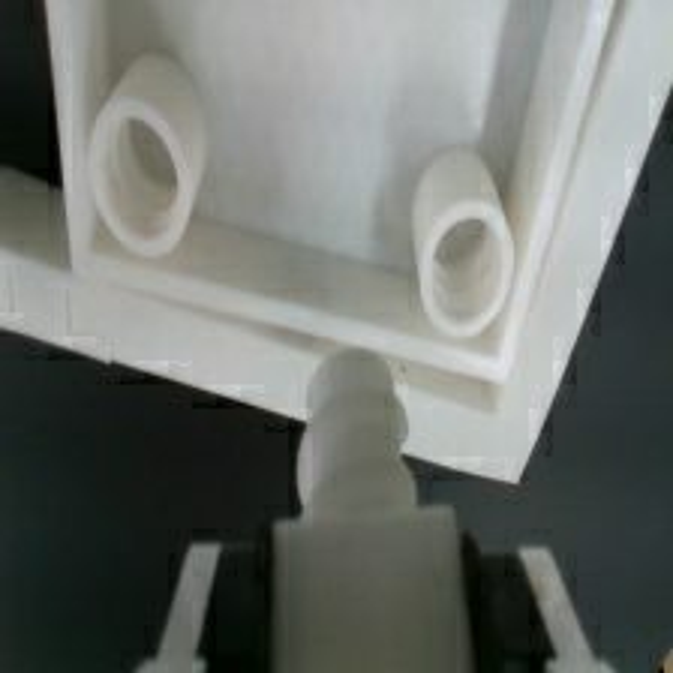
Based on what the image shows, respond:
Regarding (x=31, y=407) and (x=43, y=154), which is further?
(x=31, y=407)

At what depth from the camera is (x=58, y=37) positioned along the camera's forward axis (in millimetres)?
141

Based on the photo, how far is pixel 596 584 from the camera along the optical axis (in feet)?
0.904

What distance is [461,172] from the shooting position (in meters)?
0.174

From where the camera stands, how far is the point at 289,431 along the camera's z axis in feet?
0.763

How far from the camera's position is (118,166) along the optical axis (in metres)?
0.167

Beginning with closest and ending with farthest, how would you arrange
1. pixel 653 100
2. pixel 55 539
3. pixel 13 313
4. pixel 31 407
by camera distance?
pixel 653 100
pixel 13 313
pixel 31 407
pixel 55 539

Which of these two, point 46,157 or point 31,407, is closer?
point 46,157

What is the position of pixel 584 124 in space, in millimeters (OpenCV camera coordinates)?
(79, -38, 156)

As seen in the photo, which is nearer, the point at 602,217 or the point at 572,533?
the point at 602,217

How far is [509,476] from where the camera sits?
0.680 feet

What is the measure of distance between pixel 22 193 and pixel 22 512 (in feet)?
0.384

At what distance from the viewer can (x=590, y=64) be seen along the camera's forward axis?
0.481 feet

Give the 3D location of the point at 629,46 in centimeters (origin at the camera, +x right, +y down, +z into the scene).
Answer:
(8.8, -4.9, 14.5)

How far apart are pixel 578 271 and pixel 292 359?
10.6 cm

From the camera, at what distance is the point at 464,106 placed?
0.578 ft

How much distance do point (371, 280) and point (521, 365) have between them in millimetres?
62

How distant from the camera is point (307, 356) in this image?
7.22 inches

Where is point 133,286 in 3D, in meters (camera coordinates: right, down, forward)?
(-0.075, -0.009, 0.173)

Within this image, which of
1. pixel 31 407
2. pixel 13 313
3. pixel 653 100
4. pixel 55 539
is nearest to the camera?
pixel 653 100

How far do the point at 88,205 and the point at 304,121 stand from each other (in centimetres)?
7.7

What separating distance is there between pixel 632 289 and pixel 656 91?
7.3 cm

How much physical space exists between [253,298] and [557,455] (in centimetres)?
16.1
